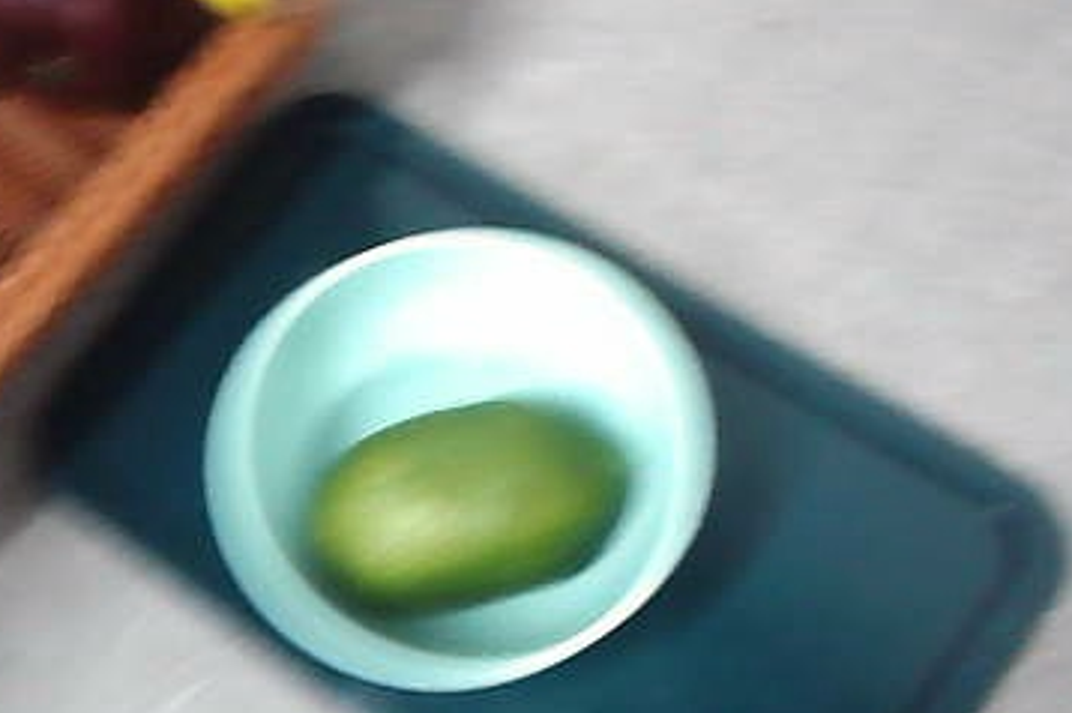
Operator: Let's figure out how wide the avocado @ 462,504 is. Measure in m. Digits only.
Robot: 0.050
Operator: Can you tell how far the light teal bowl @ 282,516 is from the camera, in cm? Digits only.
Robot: 36.0
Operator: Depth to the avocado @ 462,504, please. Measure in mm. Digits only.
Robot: 335
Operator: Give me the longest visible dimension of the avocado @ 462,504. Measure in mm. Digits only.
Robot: 84
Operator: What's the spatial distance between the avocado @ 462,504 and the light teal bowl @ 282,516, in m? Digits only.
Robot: 0.052
